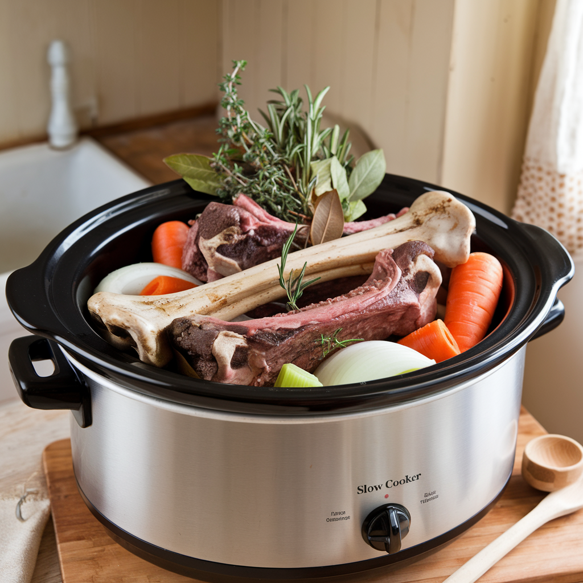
approx. length of the large beef bone at (265,281) (cm): 26.2
nearer item, the green herb bundle at (282,159) vs the large beef bone at (265,281): large beef bone
the carrot at (472,298) width estimate (cm): 3.5
depth reading for the raw meat piece at (306,327) (cm): 63.7
the raw meat piece at (306,327) len (cm): 17.2
